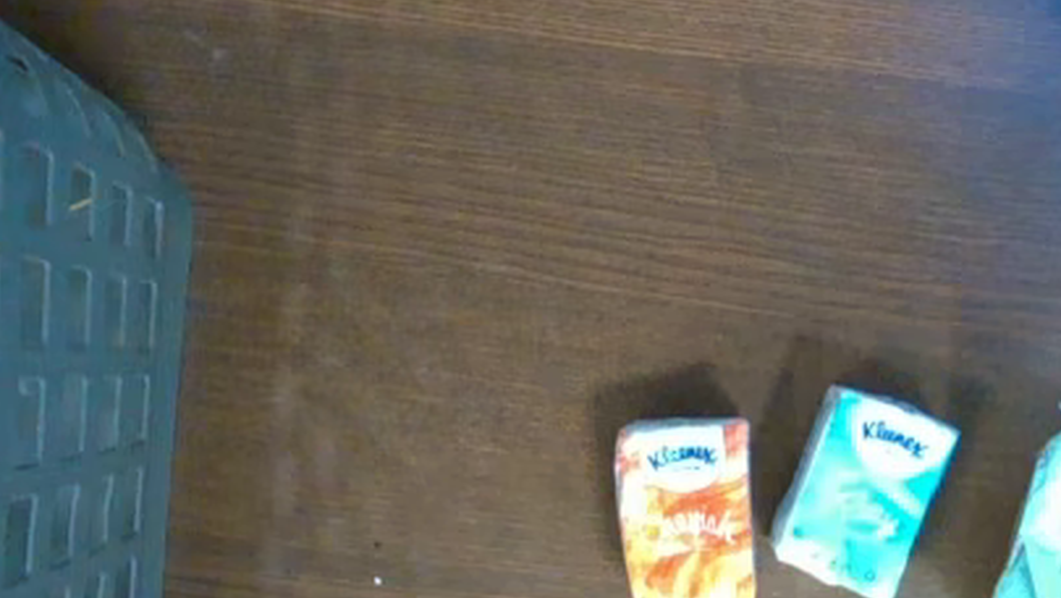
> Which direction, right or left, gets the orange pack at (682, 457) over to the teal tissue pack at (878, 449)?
Right
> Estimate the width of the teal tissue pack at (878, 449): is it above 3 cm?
Yes
